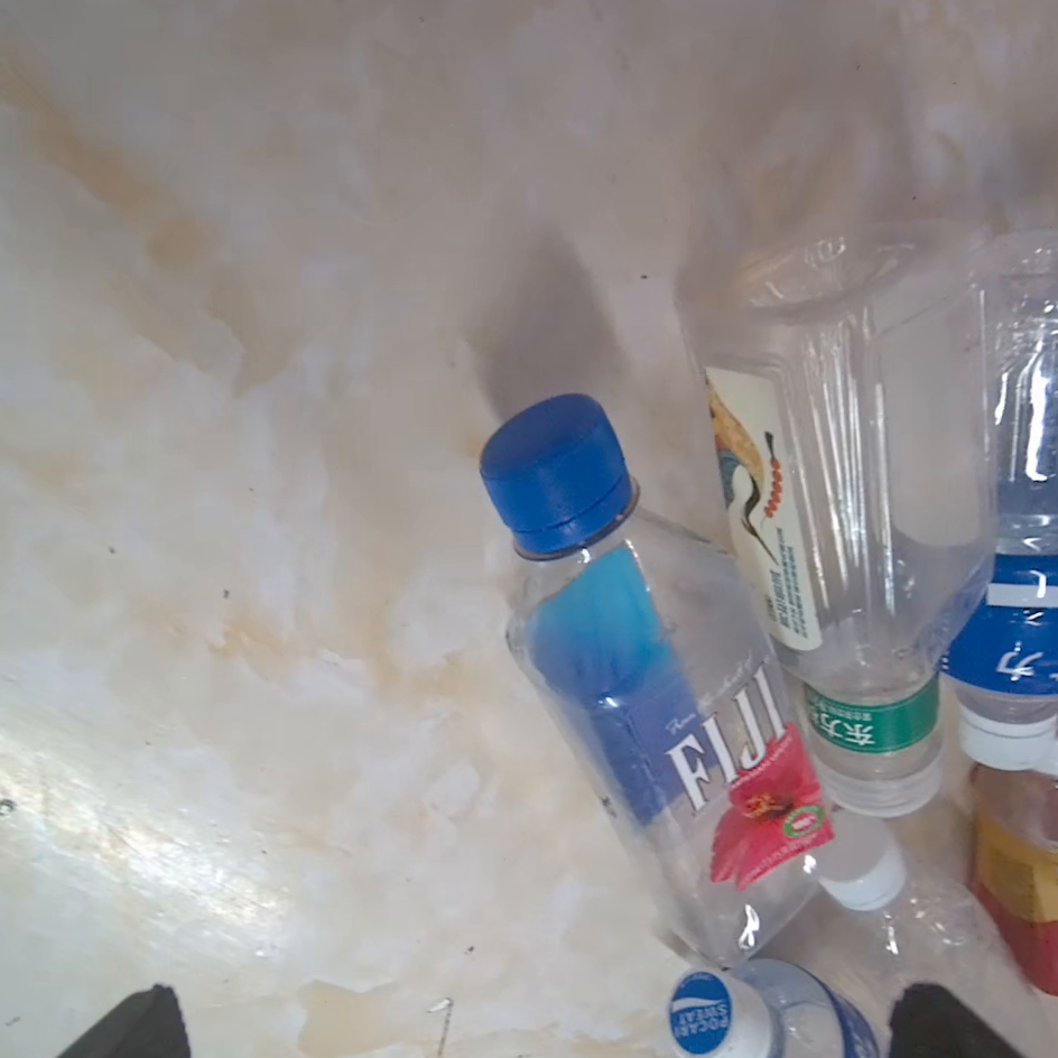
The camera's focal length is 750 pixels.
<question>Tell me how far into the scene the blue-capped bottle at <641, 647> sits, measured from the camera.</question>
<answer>~173 mm</answer>
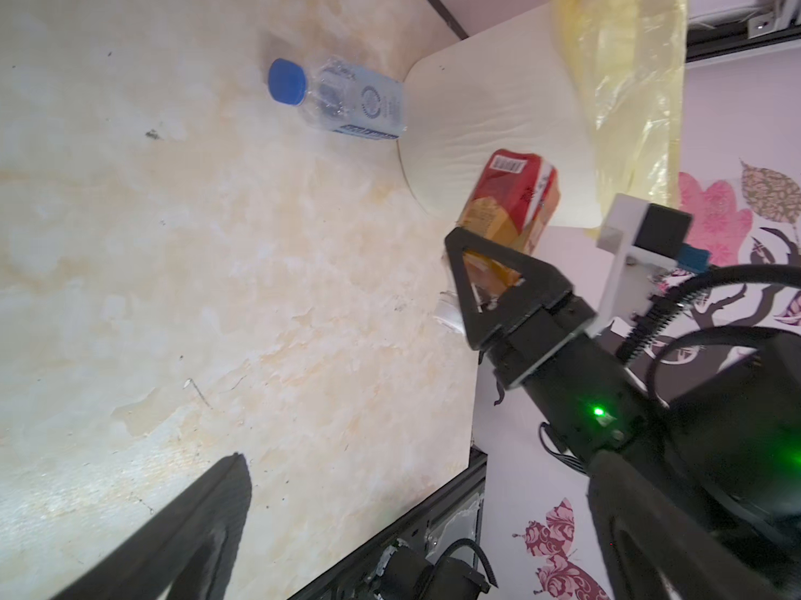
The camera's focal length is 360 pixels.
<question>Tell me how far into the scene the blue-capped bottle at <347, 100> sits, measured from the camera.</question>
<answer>~337 mm</answer>
